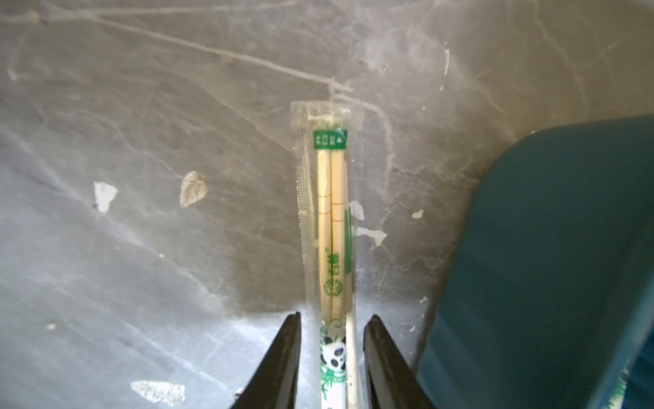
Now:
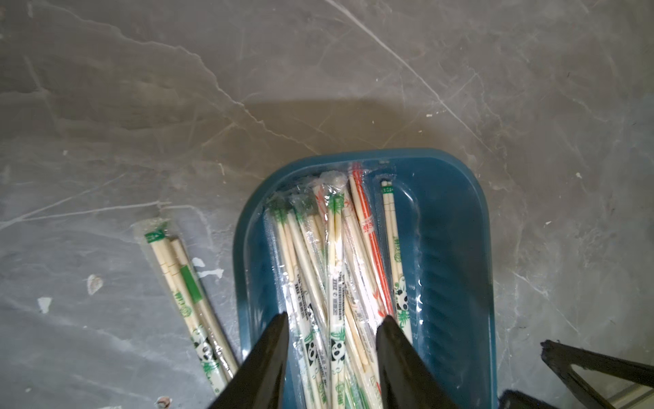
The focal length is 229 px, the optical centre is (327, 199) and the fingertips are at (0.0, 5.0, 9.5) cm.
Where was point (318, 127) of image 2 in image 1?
[604, 50]
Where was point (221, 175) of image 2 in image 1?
[441, 72]
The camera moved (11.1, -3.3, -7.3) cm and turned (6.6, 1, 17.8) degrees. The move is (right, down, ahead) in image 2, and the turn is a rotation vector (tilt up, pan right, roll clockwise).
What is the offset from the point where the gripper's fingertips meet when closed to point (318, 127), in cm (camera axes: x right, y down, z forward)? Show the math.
Same point in image 1: (604, 50)
Lens distortion: small
Without the rotation = (604, 50) rotated by (-6.6, -1, -17.8) degrees = (524, 20)
Parallax in x = 524 - 318 = 206 px
Pixels from centre = 524 - 327 = 197 px
Depth = (focal length × move right - pixels from centre × move ahead) / parallax = (229 × 11.1 - 197 × (-7.3)) / 206 = (2541.9 - (-1438.1)) / 206 = 3980 / 206 = 19.3 cm
Right of the camera ≈ -0.8 cm
Down from the camera ≈ -5.6 cm
Offset = (right, down, depth) - fingertips = (-0.8, -5.6, 19.3) - (0.0, 5.0, 9.5) = (-0.8, -10.6, 9.8) cm
Is that point where the fingertips would close? no
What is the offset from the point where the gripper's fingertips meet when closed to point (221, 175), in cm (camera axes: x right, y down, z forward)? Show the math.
Same point in image 1: (441, 72)
Lens distortion: small
Without the rotation = (441, 72) rotated by (-6.6, -1, -17.8) degrees = (392, 79)
Parallax in x = 392 - 221 = 171 px
Pixels from centre = 392 - 327 = 65 px
Depth = (focal length × move right - pixels from centre × move ahead) / parallax = (229 × 11.1 - 65 × (-7.3)) / 171 = (2541.9 - (-474.5)) / 171 = 3016.4 / 171 = 17.6 cm
Right of the camera ≈ -8.2 cm
Down from the camera ≈ -1.7 cm
Offset = (right, down, depth) - fingertips = (-8.2, -1.7, 17.6) - (0.0, 5.0, 9.5) = (-8.2, -6.7, 8.1) cm
Is that point where the fingertips would close? no
